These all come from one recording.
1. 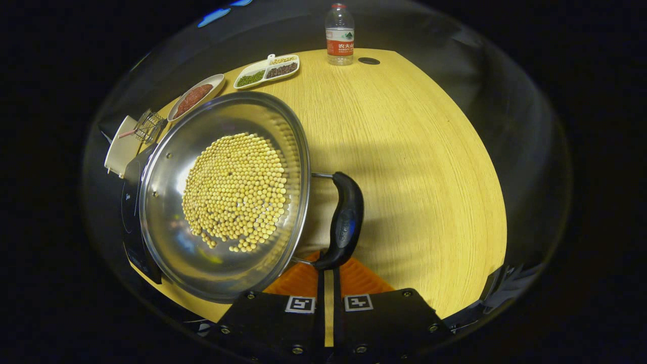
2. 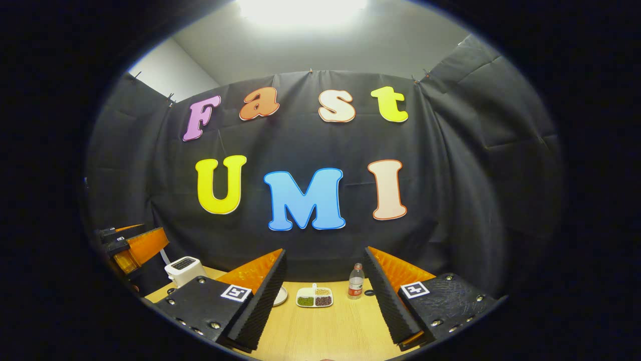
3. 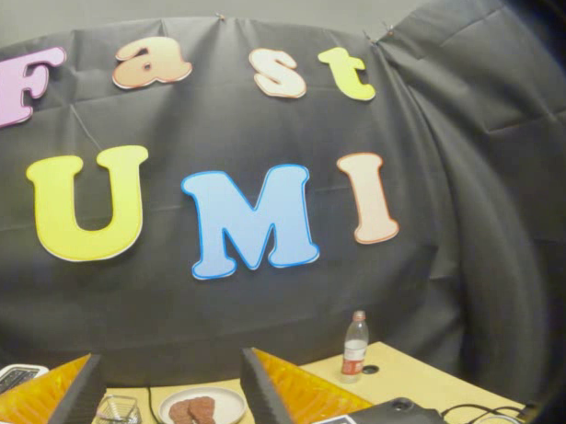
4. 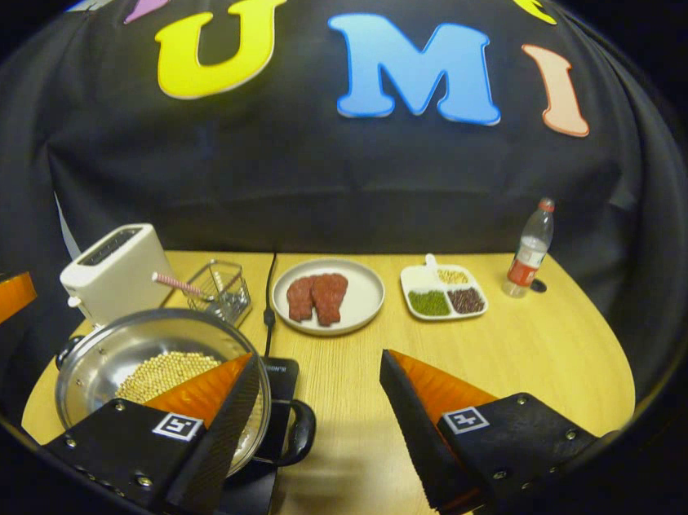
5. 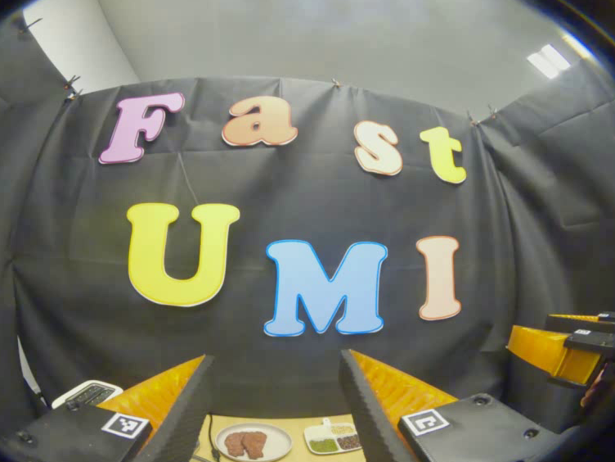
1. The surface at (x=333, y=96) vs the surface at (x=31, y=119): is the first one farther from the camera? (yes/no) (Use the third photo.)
Yes.
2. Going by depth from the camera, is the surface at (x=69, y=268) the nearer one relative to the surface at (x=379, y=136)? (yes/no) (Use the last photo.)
Yes.
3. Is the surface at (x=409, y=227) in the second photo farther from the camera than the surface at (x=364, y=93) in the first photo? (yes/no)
Yes.
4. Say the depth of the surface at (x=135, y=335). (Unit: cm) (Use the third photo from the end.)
About 62.4 centimetres.
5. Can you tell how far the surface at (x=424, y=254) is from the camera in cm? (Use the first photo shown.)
About 13.4 centimetres.
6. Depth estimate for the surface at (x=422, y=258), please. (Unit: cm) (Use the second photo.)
About 67.5 centimetres.
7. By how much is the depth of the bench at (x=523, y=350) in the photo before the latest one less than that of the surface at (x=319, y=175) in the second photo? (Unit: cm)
33.7 centimetres.
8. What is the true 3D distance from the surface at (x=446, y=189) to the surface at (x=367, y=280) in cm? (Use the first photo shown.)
About 15.2 centimetres.
